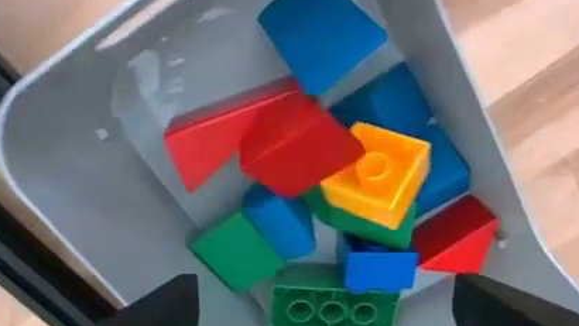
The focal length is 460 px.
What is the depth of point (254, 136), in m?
0.177
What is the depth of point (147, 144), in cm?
21.2
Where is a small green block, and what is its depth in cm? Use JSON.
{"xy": [229, 247], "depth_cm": 20.6}
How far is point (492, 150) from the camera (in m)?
0.168
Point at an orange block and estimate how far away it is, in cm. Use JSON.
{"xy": [370, 189], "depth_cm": 17.7}
